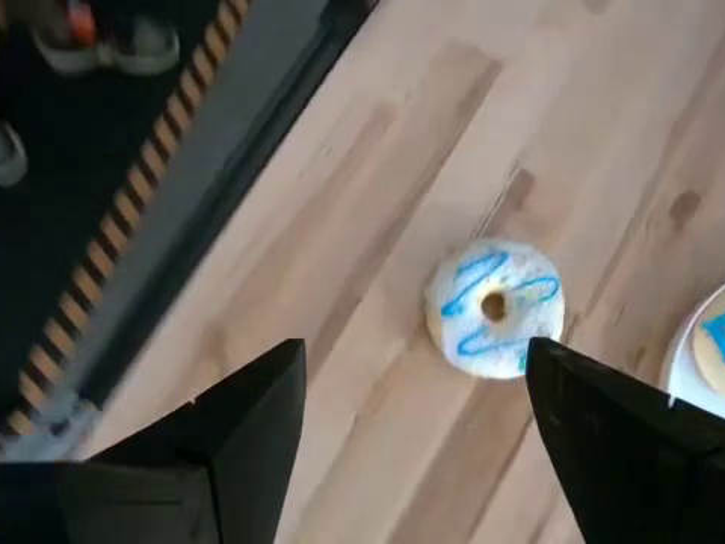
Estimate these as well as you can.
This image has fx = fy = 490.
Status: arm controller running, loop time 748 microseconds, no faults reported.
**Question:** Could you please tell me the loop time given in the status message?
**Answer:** The reported loop time is 748 microseconds.

**Question:** Please report the distance between the lens and the point at [496, 309]. (in m) Digits only.
**Answer:** 0.287

**Question:** How far is the point at [482, 173] from where the picture was taken? (in m) Digits only.
**Answer:** 0.319

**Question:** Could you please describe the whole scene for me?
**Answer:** A black two-fingered gripper is held over a light wooden surface, where a white donut with blue squiggles is lying. Part of a white dish holding something beige and blue shows at the right edge. At the upper left, beyond the dark edge of the surface, there is a black and tan striped strip and some shoes on a dark floor.

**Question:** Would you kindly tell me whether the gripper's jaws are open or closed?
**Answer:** The gripper's jaws are open, with a wide gap between them.

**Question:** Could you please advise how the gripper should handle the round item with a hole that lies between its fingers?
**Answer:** Close the fingers gently around its sides, since it looks soft and could be squashed or have its topping smudged.

**Question:** Please report the distance between the lens and the point at [298, 389]. (in m) Digits only.
**Answer:** 0.095

**Question:** Taking the point at [577, 361] as the reference, how far behind it is the point at [601, 189] in depth? (in m) Digits only.
**Answer:** 0.234

